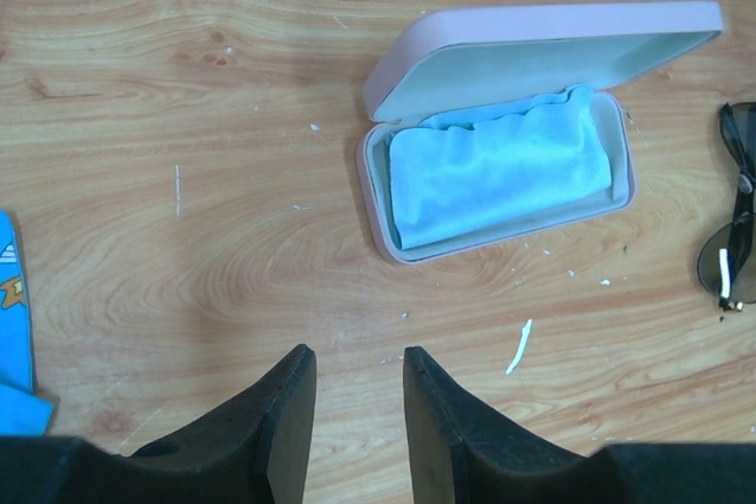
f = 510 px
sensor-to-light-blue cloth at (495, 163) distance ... 26.8cm
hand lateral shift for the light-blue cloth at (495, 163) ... Right by 6.9cm
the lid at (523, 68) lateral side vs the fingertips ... Right
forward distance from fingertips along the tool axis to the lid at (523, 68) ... 14.3cm
